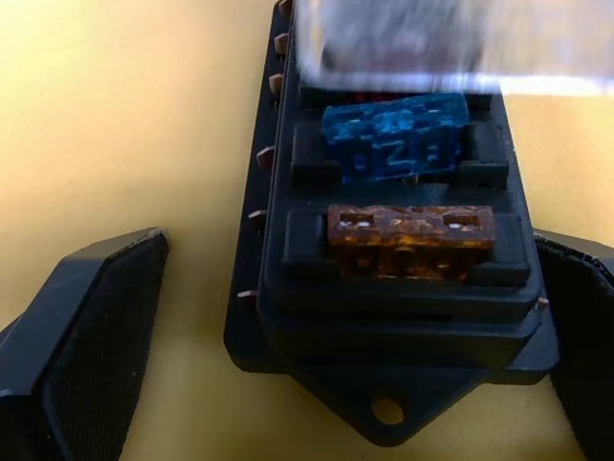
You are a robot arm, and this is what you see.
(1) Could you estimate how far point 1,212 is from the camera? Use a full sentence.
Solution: From the viewpoint of this photo, point 1,212 is 10.6 centimetres away.
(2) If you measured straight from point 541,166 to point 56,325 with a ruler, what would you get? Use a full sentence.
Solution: The estimated distance from point 56,325 to point 541,166 is 9.7 centimetres.
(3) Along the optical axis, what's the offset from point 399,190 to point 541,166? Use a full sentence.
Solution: Seen from the camera, point 541,166 lies further off than point 399,190 by about 2.9 centimetres.
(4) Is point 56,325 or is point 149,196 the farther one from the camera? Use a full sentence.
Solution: When point 56,325 and point 149,196 are compared by camera distance, the farther is point 149,196.
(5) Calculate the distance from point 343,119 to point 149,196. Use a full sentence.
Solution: The straight-line distance between point 343,119 and point 149,196 is 5.0 centimetres.
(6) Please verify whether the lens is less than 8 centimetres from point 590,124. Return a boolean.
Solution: False
